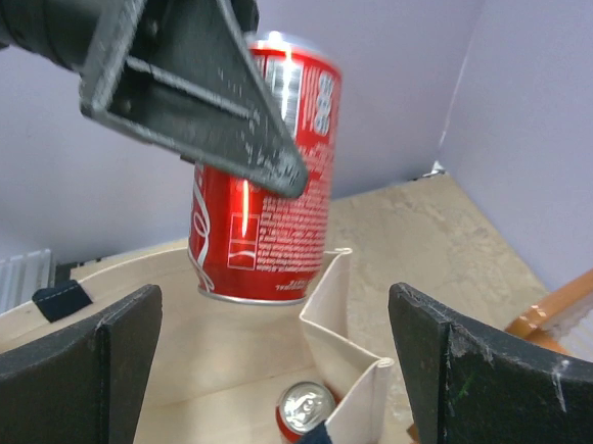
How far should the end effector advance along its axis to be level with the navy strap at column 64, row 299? Around 9.8 cm.
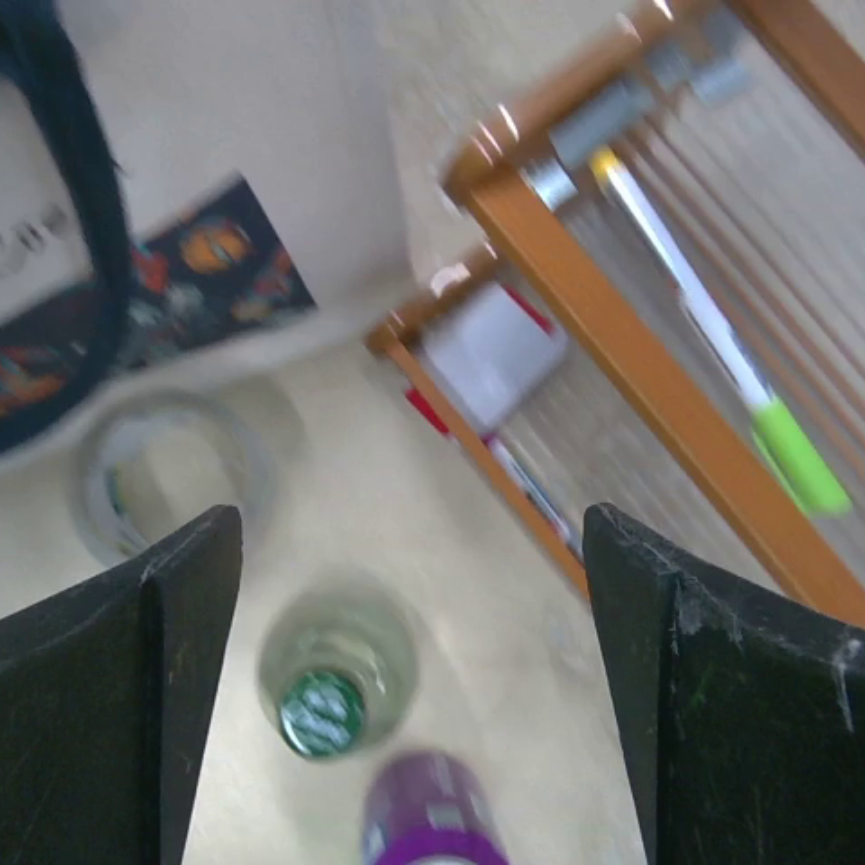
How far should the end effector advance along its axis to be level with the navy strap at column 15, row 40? Around 5.7 cm.
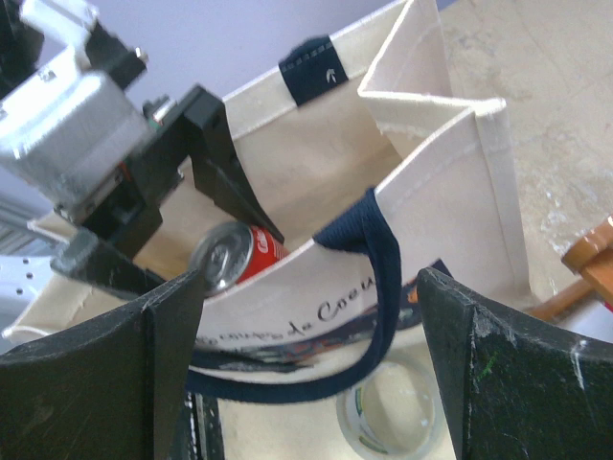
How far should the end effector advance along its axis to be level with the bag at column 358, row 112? Around 15.7 cm.
